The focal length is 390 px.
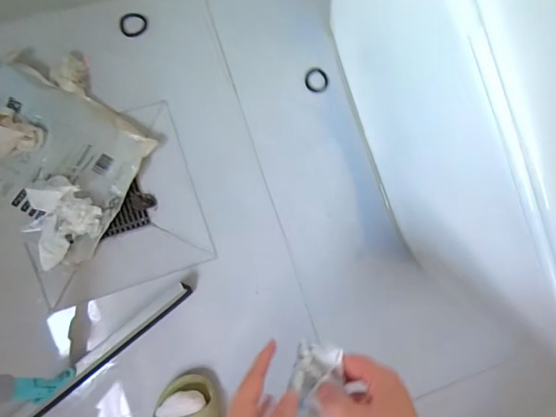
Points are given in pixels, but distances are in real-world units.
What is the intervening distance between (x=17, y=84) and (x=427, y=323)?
74.8cm

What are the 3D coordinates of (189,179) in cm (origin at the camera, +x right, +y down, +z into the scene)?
(-14.1, -4.7, 65.1)

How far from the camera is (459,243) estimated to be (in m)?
0.63

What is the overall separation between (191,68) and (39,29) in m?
0.23

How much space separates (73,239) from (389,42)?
57.8 centimetres

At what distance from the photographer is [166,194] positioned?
651mm

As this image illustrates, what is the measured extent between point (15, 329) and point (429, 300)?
3.332 feet

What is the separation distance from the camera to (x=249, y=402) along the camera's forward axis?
33.0 centimetres

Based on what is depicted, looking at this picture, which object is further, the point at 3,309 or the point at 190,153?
the point at 3,309

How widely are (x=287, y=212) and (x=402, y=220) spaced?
19.9 centimetres

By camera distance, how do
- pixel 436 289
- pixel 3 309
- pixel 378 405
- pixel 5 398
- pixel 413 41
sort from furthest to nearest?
pixel 3 309
pixel 436 289
pixel 413 41
pixel 5 398
pixel 378 405

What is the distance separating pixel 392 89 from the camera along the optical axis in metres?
0.62

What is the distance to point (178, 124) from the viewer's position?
0.65 meters

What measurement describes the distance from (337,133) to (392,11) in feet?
0.67

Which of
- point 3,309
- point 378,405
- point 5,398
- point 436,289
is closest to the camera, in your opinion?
point 378,405

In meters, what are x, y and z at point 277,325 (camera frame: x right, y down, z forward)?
(0.000, 0.198, 0.667)

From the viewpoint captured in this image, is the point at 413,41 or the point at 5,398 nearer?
the point at 5,398

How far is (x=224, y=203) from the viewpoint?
0.66 meters

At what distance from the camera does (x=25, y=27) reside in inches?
24.97

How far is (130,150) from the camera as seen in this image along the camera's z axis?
0.63 metres

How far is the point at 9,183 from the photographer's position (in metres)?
0.63

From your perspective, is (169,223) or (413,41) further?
(169,223)

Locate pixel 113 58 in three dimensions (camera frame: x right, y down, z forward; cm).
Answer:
(-25.9, -23.9, 64.8)
